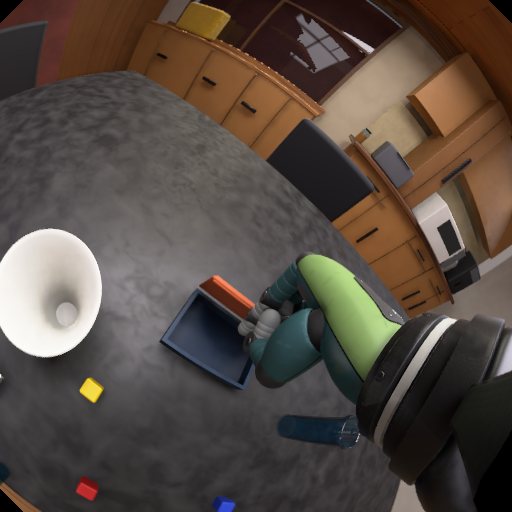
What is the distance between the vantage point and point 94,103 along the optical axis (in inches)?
13.17

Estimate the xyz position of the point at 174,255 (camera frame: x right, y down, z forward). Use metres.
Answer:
(-0.127, -0.001, 0.309)

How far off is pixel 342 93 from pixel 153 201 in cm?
230.5

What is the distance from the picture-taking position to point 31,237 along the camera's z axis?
0.362 feet

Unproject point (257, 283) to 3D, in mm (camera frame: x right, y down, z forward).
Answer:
(3, 51, 381)

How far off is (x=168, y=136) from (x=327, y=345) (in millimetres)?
556

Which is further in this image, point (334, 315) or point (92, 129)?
point (92, 129)

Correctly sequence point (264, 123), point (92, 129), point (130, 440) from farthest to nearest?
point (264, 123)
point (92, 129)
point (130, 440)

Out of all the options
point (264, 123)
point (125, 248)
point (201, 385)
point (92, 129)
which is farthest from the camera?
point (264, 123)

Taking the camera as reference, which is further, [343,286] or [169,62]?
[169,62]

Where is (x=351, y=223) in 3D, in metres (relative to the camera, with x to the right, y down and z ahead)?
(0.900, -0.306, 1.810)

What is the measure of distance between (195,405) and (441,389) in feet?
0.907

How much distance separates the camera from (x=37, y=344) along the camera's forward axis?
90 mm

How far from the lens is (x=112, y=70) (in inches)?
62.59

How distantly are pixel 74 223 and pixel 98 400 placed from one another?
24.4 cm

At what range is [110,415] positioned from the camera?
148 millimetres

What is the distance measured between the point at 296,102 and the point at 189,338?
2.055 meters

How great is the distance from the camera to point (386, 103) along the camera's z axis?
1.456 m

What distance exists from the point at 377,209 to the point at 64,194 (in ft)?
6.567

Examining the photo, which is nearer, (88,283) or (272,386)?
(272,386)

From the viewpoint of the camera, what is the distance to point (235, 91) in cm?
162.9

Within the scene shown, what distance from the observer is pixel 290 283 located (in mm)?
147

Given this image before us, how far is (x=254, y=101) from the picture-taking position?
165.4 cm
